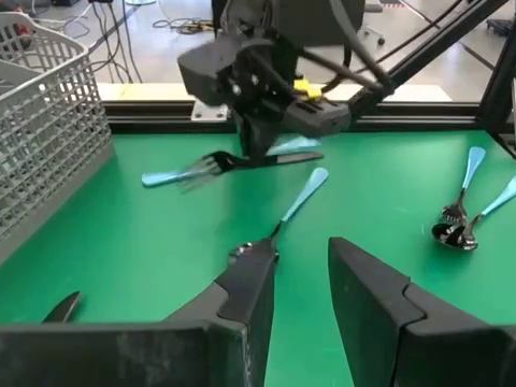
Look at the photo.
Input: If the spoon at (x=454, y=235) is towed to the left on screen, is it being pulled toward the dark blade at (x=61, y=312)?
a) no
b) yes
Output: b)
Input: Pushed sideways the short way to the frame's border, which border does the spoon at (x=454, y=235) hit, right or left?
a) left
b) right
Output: b)
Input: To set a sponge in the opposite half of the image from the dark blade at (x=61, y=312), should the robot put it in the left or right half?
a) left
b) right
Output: b)
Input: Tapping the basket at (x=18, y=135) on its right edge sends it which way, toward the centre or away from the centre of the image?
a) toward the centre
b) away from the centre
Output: b)
